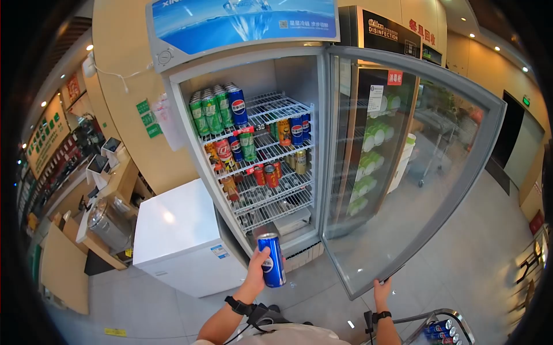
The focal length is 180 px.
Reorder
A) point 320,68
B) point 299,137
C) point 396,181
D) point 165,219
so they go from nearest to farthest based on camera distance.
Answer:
point 320,68 → point 299,137 → point 165,219 → point 396,181

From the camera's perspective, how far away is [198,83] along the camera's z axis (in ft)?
2.53

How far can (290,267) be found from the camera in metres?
1.33

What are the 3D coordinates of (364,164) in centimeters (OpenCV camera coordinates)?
(52.6, -12.3, 110.4)

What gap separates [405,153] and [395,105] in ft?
2.84

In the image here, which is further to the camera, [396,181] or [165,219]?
[396,181]

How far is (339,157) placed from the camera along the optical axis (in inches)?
31.96

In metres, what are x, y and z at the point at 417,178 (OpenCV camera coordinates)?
(1.694, -0.053, 1.816)

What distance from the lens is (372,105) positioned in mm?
624

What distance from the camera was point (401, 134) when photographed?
0.92 meters

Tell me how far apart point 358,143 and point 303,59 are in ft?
1.85

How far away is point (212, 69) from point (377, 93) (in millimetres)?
625

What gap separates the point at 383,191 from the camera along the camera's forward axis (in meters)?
1.28

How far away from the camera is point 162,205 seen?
3.242 ft

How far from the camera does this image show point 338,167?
2.759 ft

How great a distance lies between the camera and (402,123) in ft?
2.87

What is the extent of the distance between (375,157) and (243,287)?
1.11m

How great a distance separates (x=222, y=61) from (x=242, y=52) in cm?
6.6

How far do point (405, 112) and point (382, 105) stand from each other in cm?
16.5

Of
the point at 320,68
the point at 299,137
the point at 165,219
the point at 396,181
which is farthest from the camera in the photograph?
the point at 396,181

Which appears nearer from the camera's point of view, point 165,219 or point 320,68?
point 320,68

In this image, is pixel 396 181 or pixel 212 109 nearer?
pixel 212 109

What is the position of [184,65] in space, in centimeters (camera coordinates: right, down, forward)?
(-27.8, -32.0, 34.6)
